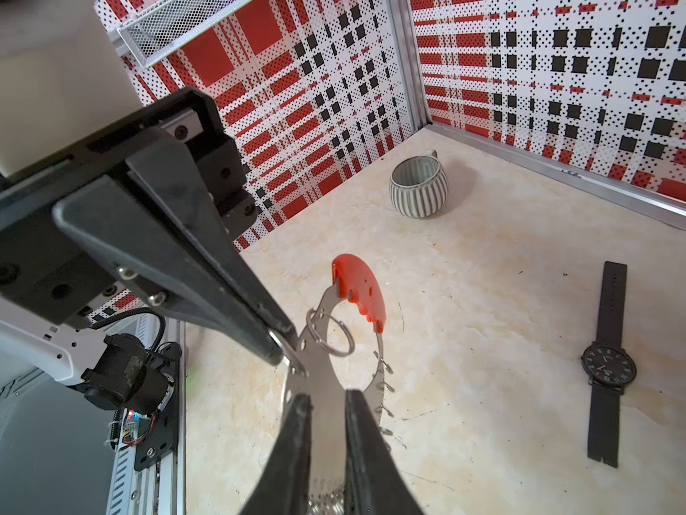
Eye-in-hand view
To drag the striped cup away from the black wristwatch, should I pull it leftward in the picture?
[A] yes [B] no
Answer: A
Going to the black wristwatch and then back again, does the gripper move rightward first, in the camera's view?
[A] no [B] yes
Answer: B
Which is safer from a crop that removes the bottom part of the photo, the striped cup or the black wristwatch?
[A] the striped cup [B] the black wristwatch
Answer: A
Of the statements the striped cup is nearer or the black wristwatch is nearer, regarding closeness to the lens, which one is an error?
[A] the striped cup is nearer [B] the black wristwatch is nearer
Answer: A
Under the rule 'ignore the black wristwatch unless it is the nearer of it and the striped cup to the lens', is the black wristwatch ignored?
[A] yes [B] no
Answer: B
